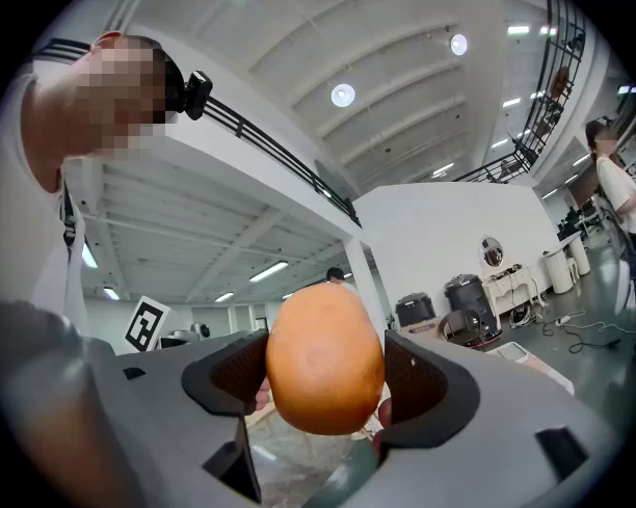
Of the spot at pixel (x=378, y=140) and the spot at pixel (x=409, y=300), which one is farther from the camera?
The spot at pixel (x=378, y=140)
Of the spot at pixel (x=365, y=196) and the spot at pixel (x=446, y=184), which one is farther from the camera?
The spot at pixel (x=365, y=196)
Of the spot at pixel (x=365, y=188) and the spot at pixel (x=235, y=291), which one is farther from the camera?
The spot at pixel (x=365, y=188)
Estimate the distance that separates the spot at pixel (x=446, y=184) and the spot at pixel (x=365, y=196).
Around 6.0 ft
